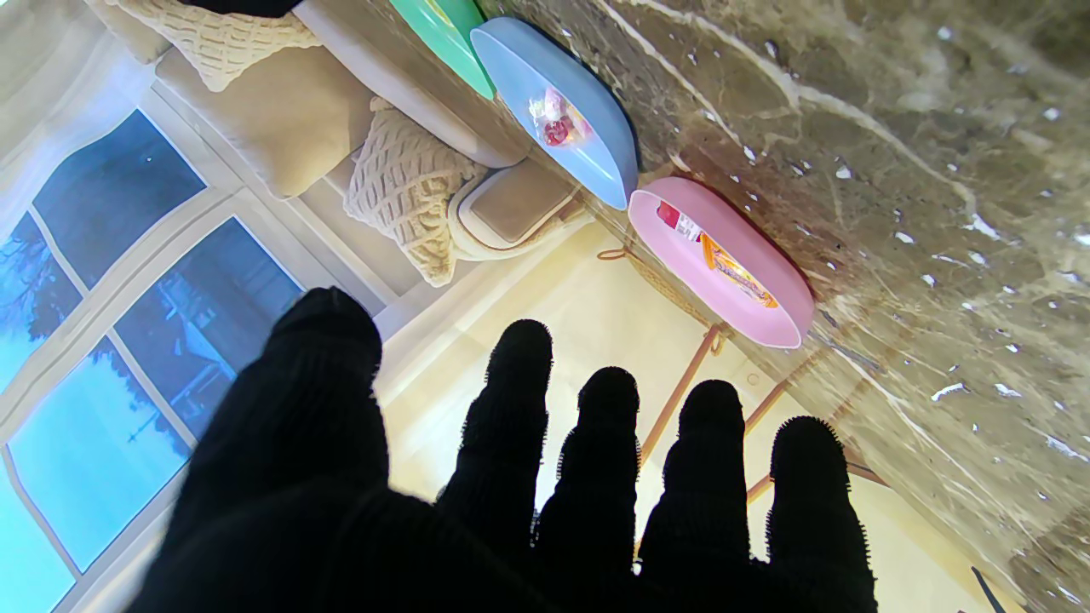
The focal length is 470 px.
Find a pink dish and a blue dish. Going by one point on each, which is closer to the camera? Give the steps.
Pink dish: at (773, 326), depth ≈ 30.1 cm
Blue dish: at (528, 65), depth ≈ 24.8 cm
Depths: 24.8 < 30.1
Closer: blue dish
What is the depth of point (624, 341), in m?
0.612
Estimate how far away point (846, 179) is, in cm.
15.8
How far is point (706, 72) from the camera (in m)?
0.171
